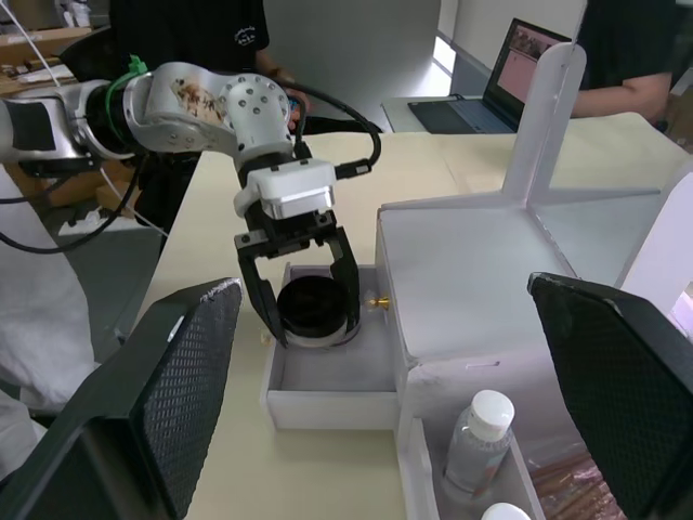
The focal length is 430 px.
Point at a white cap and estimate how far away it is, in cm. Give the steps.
Position in the image: (492, 416)
Opposite edges: (485, 441), (497, 392)
Size in pixels = sqrt((497 - 485)^2 + (441 - 392)^2) = 50 px
Actual size: about 2.8 cm
Distance = focal length * actual size / size in pixels = 430 * 2.8 / 50 = 24.1 cm
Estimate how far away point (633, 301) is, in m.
0.07
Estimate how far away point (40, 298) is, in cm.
90.5
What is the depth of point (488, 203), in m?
0.37
